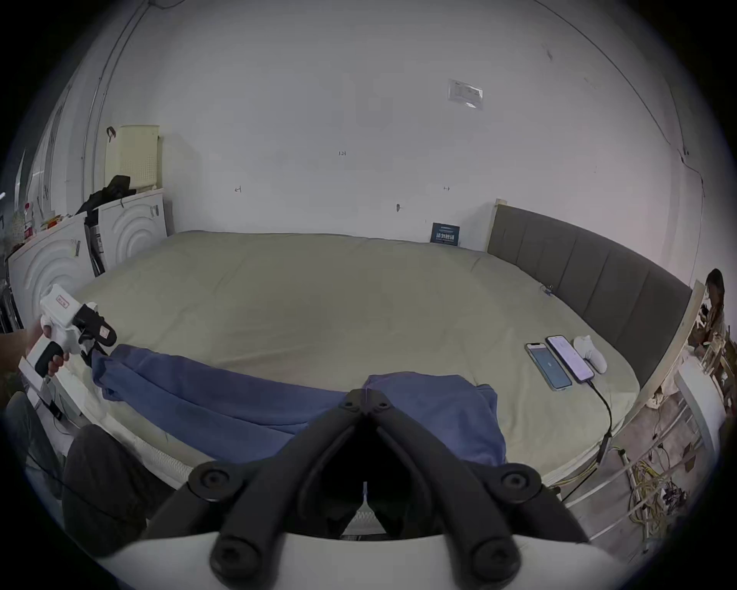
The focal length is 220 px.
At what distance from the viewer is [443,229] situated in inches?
47.76

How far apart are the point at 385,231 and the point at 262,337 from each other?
3.271ft

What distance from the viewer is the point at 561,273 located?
59.4cm

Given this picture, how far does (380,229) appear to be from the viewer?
3.978ft

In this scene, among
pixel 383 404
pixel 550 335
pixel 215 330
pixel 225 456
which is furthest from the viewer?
pixel 550 335

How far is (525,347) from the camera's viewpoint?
41.4 cm

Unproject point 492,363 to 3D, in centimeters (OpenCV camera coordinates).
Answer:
(24.3, 13.4, 37.2)

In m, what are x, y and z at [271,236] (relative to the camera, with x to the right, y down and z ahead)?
(-0.508, -0.308, 1.039)

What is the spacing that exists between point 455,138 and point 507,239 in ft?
2.096

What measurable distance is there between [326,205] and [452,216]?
2.405ft

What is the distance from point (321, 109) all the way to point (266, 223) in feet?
2.399

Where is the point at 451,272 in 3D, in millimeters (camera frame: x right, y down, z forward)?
(308, -86, 770)

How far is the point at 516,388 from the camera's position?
12.46 inches

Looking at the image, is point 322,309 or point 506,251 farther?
point 506,251

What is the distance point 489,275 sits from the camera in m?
0.761

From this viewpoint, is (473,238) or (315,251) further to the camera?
(473,238)

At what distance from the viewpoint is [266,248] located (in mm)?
852

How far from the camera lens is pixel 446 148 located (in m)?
0.991

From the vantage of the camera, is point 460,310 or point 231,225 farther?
point 231,225

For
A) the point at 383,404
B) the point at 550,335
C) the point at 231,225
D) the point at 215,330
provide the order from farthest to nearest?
the point at 231,225
the point at 550,335
the point at 215,330
the point at 383,404

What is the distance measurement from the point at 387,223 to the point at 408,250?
0.295 meters

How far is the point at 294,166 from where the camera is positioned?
1.026 metres

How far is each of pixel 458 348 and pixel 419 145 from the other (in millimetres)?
1097
